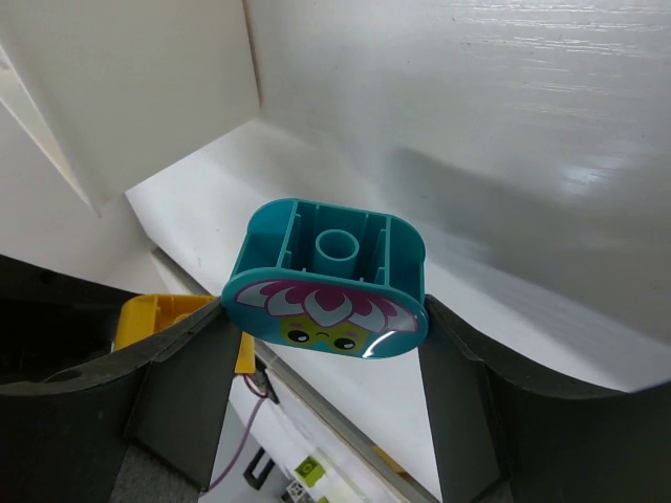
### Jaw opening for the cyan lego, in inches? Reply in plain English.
A grasp on the cyan lego requires a jaw opening of about 2.3 inches.

